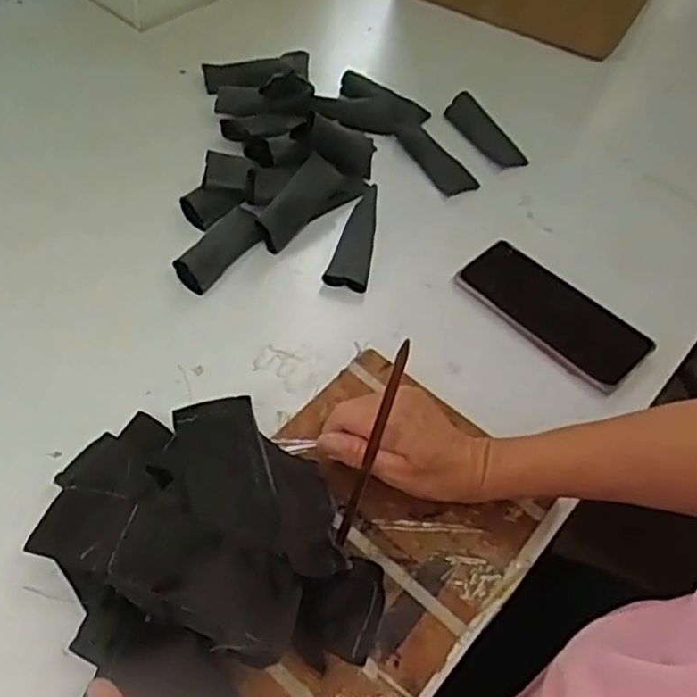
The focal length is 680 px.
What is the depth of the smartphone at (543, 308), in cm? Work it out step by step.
Edge pixels: (471, 260), (633, 370)
Physical size across the view ≈ 17.2 cm
Size in pixels = √((633 − 471)² + (370 − 260)²) = 196 px
Distance = focal length × physical size ÷ size in pixels = 680 × 17.2 ÷ 196 = 59.7 cm
